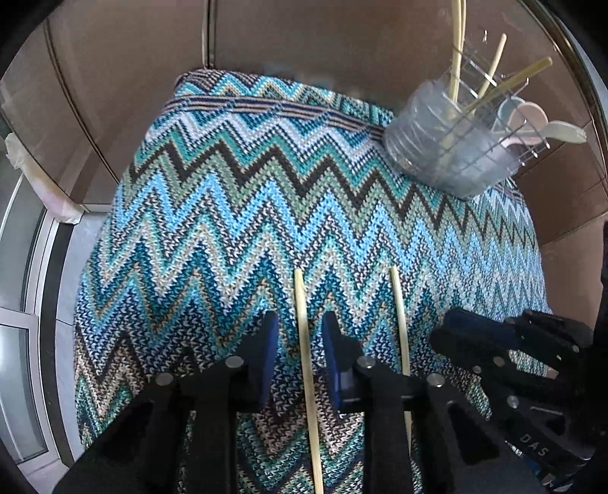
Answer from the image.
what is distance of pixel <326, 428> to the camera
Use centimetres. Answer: 12.4 cm
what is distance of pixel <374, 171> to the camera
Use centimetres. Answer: 19.4 cm
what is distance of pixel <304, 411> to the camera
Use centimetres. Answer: 12.5 cm
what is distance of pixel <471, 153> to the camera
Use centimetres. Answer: 15.1 cm
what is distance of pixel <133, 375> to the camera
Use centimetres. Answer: 10.4 cm
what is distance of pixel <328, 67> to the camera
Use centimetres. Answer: 19.8 cm
